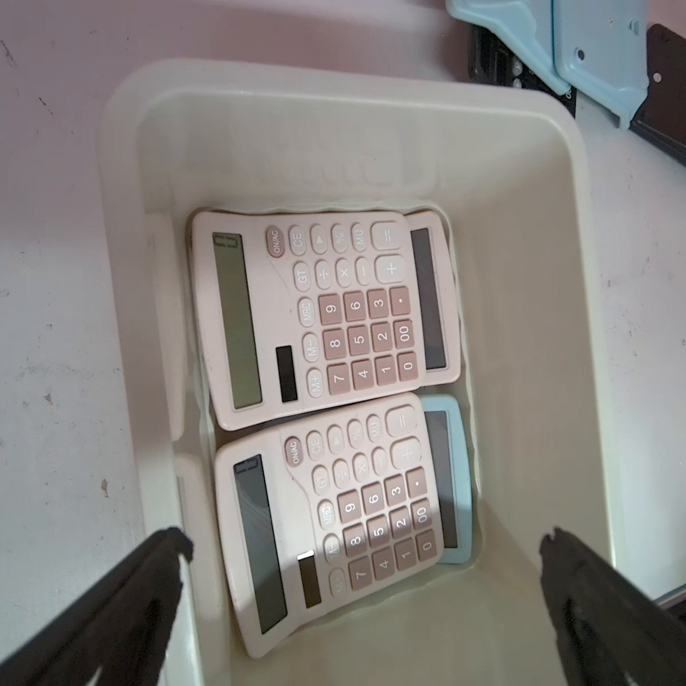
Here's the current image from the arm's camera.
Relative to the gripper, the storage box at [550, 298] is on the right.
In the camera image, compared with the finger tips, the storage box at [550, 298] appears higher.
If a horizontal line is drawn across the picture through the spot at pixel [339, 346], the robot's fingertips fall below it.
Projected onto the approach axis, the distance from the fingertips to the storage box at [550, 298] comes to 13.1 cm.
